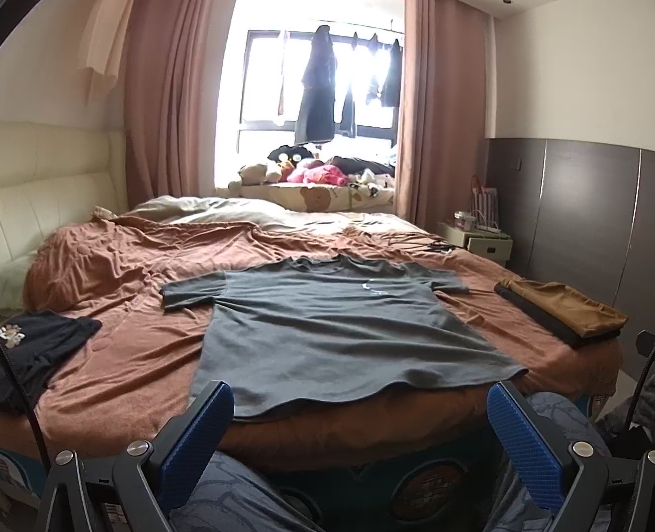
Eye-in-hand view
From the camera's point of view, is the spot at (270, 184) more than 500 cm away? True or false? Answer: false
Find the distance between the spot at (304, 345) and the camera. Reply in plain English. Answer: Along the camera's viewing axis, the spot at (304, 345) is 54.6 cm out.
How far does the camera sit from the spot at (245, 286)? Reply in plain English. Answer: Measured from the camera, the spot at (245, 286) is 83.3 cm away.
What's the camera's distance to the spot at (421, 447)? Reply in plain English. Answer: In this image, the depth of the spot at (421, 447) is roughly 39.1 cm.
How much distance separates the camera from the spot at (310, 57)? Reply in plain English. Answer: From the viewpoint of this photo, the spot at (310, 57) is 204.9 cm away.
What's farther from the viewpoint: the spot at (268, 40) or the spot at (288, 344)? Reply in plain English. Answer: Of the two, the spot at (268, 40) and the spot at (288, 344), the farther is the spot at (268, 40).
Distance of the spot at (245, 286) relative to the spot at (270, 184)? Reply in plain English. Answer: From the spot at (270, 184) to the spot at (245, 286) it is 134.8 cm.
